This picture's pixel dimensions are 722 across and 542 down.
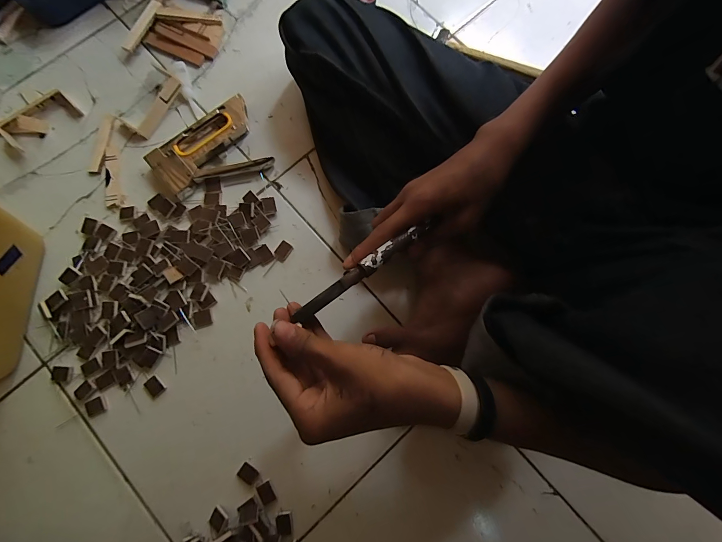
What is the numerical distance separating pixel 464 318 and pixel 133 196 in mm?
503

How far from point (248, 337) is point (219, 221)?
173 mm

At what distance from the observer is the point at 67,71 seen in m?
0.54

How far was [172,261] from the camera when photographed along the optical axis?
474 mm

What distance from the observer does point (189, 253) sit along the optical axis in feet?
1.57

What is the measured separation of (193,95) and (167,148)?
4.39 inches

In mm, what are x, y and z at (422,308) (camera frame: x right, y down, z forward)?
(80, 49, 436)

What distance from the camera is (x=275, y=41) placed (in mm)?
565

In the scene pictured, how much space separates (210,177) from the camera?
0.50 meters

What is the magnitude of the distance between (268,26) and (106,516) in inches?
29.63

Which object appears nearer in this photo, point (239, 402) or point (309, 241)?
point (239, 402)

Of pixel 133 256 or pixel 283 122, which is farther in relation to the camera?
pixel 283 122

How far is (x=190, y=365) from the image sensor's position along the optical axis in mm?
455

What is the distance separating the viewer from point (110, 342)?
1.469 feet

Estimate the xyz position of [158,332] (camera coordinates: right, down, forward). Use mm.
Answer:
(-271, 83, 449)

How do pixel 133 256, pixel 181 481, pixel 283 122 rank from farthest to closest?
pixel 283 122 → pixel 133 256 → pixel 181 481

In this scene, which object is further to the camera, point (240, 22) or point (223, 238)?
point (240, 22)

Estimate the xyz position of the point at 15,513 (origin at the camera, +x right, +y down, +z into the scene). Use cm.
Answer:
(-42.6, 30.0, 41.4)

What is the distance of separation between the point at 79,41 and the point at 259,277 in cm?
50.3

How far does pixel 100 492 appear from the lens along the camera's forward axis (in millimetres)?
422

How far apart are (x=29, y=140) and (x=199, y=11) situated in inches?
13.24

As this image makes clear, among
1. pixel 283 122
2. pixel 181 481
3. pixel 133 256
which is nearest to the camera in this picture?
pixel 181 481

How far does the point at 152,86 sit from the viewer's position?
1.776 ft
